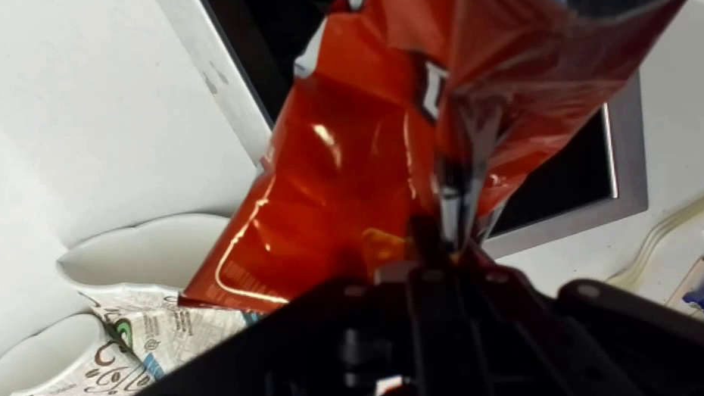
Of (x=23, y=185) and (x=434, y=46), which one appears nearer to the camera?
(x=434, y=46)

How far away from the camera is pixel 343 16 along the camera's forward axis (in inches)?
5.62

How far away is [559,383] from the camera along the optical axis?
0.09 m

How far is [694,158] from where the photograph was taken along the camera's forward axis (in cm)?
30.4

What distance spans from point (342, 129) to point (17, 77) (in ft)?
0.59

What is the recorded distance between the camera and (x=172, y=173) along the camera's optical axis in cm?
28.1

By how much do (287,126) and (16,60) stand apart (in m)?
0.16

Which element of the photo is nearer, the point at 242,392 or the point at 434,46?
the point at 242,392

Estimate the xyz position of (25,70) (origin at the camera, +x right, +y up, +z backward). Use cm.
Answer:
(-14.7, 5.7, -24.3)

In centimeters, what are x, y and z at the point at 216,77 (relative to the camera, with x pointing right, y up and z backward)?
(-6.2, 5.6, -25.3)

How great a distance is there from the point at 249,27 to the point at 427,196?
14.7cm

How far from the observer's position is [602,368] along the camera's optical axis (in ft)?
0.30

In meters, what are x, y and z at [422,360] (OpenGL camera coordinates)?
(0.011, -0.027, -0.091)

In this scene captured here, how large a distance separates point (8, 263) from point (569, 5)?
0.32 meters

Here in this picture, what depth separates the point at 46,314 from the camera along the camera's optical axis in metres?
0.33

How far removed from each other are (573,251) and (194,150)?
22.7 cm

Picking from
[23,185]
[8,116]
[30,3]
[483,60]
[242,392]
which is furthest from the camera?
[23,185]

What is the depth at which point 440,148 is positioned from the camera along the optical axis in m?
0.13

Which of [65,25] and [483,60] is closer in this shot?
[483,60]

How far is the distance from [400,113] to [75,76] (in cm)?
17.4

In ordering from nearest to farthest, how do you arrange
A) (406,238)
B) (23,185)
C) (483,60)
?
(483,60), (406,238), (23,185)

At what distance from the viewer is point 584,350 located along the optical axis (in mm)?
96

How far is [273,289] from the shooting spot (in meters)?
0.16
